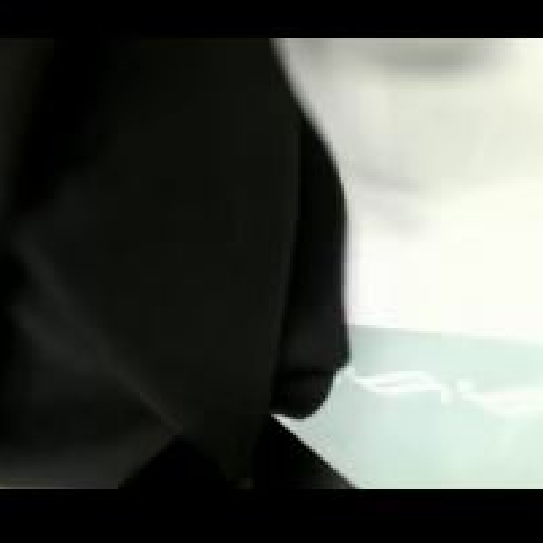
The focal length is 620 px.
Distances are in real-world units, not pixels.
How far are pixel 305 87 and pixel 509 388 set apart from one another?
3.98 inches

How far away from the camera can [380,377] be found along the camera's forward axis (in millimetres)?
196

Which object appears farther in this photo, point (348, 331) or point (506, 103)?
point (348, 331)

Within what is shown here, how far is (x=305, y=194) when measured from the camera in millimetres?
182

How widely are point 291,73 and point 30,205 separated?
3.97 inches

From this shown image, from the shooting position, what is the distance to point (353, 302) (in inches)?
7.41

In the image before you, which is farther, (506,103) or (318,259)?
(318,259)

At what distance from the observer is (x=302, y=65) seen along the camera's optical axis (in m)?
0.159

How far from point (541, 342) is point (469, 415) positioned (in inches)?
1.32

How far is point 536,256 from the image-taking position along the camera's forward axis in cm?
15.8

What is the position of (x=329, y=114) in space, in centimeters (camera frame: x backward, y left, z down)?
(-16.3, -1.5, -4.1)

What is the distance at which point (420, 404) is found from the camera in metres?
0.194

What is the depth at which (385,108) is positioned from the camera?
0.156 m

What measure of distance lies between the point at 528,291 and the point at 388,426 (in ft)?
0.218

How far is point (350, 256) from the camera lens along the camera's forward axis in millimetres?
183

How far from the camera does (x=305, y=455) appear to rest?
147mm

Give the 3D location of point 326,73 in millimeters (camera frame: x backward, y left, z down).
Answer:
(-158, -14, -49)

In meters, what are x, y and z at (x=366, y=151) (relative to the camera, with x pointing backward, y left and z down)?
(-0.164, -0.025, -0.031)

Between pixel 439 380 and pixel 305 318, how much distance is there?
0.144ft

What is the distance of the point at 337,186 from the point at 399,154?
0.073 feet
